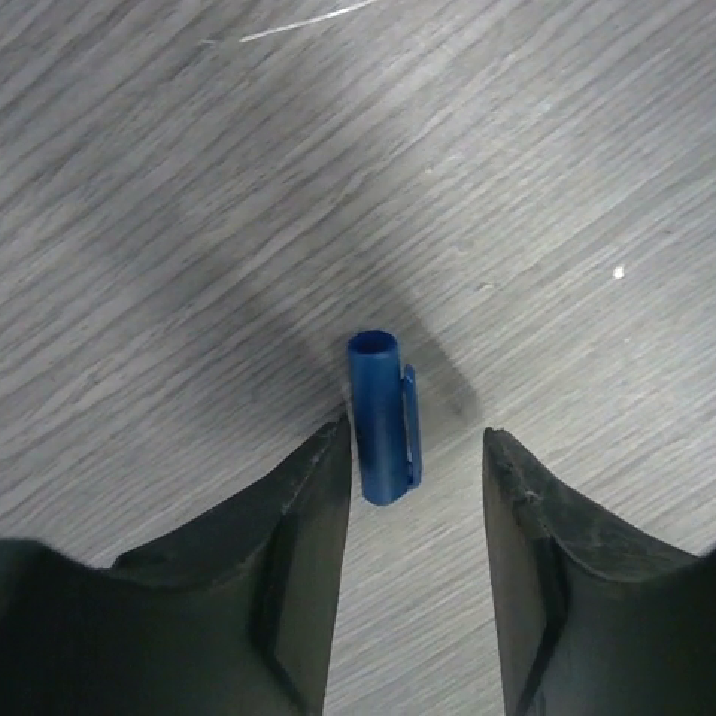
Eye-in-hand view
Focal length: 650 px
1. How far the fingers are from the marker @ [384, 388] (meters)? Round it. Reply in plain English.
The gap from the gripper tips to the marker @ [384, 388] is around 0.02 m.
